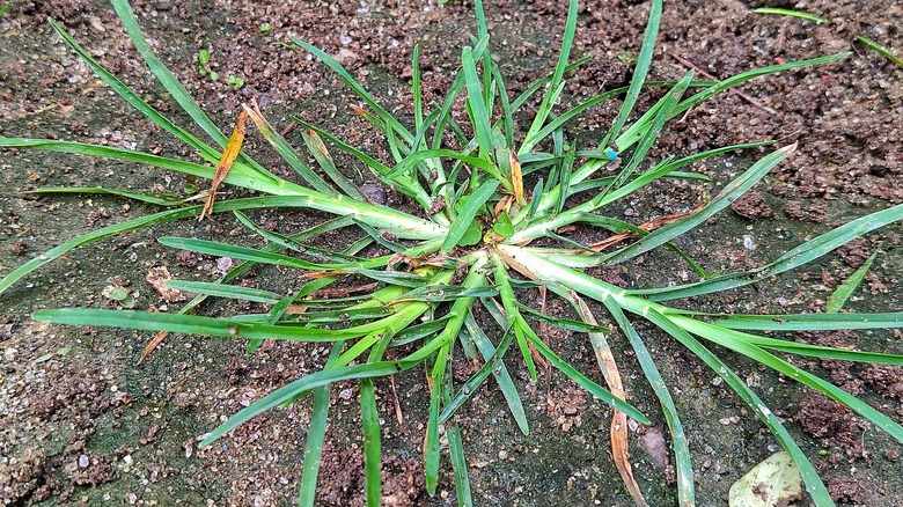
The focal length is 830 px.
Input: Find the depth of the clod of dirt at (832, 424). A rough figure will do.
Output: Roughly 0.26 metres from the viewpoint.
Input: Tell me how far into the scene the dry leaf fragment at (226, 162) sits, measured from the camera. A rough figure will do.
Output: Its depth is about 0.28 metres.
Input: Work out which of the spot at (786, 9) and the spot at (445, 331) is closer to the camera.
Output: Closer: the spot at (445, 331)
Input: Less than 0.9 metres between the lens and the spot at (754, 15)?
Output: Yep
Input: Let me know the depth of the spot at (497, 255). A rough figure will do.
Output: Approximately 0.29 metres.
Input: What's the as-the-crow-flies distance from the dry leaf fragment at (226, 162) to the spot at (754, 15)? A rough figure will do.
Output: My estimate is 0.22 metres.
